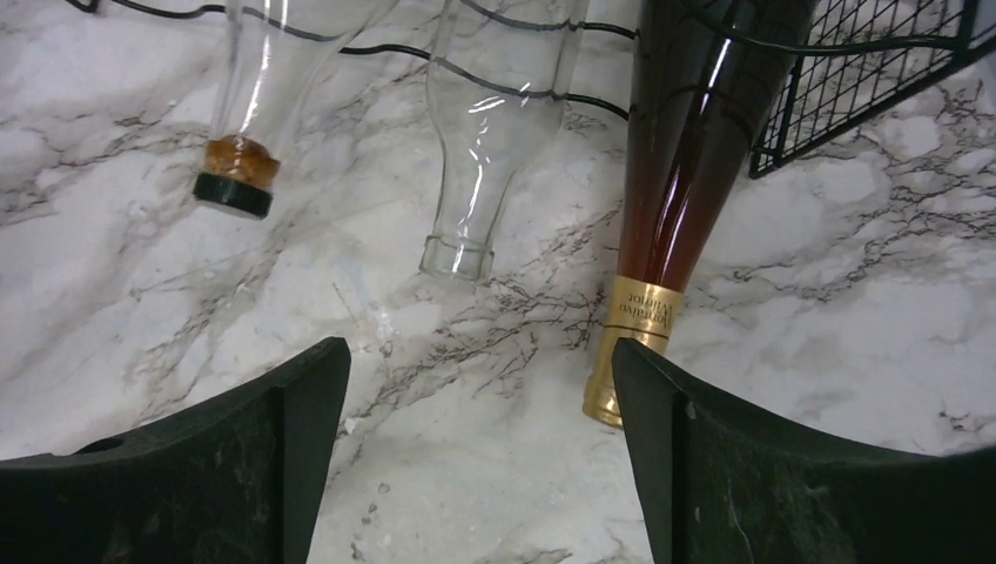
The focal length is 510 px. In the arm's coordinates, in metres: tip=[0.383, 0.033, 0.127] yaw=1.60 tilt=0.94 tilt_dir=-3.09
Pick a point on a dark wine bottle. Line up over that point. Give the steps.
Dark wine bottle: pixel (687, 153)
Where the gripper would land: (498, 336)
Gap right in the picture: about 0.080 m
Gap up in the picture: about 0.076 m
Picture right, in the arm's axes = (cos(yaw), sin(yaw)) = (cos(1.60), sin(1.60)) = (-0.029, 1.000)
Picture up, in the arm's axes = (-sin(yaw), cos(yaw)) = (-1.000, -0.029)
Move = gap right * picture right + gap up * picture up = 0.080 * (-0.029, 1.000) + 0.076 * (-1.000, -0.029) = (-0.078, 0.078) m
New position = tip + move = (0.383, 0.033) + (-0.078, 0.078) = (0.305, 0.111) m
Distance to move = sqrt((-0.078)^2 + 0.078^2) = 0.110 m
Lined up to begin with (within 0.02 m)? 0.110 >= 0.02, so no
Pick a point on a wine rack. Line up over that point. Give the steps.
Wine rack: pixel (869, 71)
Where the gripper would land: (498, 336)
Gap right in the picture: about 0.197 m
Gap up in the picture: about 0.138 m
Picture right, in the arm's axes = (cos(yaw), sin(yaw)) = (cos(1.60), sin(1.60)) = (-0.029, 1.000)
Picture up, in the arm's axes = (-sin(yaw), cos(yaw)) = (-1.000, -0.029)
Move = gap right * picture right + gap up * picture up = 0.197 * (-0.029, 1.000) + 0.138 * (-1.000, -0.029) = (-0.144, 0.193) m
New position = tip + move = (0.383, 0.033) + (-0.144, 0.193) = (0.239, 0.226) m
Distance to move = sqrt((-0.144)^2 + 0.193^2) = 0.241 m
Lined up to begin with (within 0.02 m)? 0.241 >= 0.02, so no
